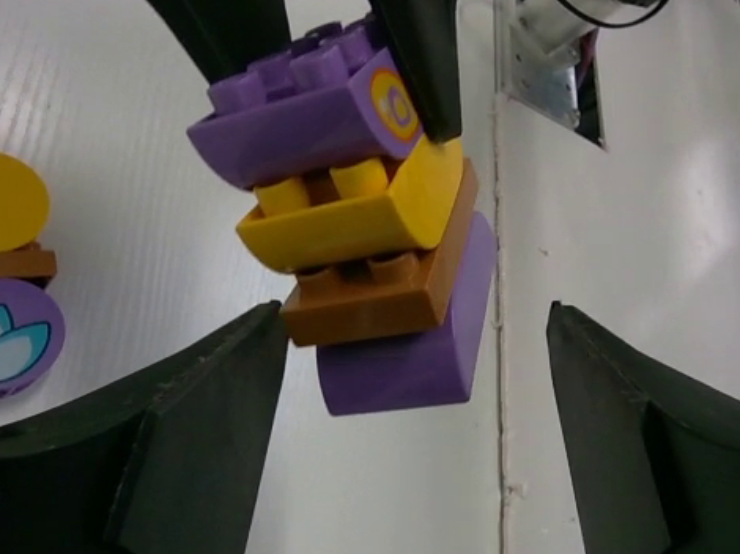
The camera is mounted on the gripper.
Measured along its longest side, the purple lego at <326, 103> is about 38 mm.
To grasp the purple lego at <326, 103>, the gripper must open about 22 mm.
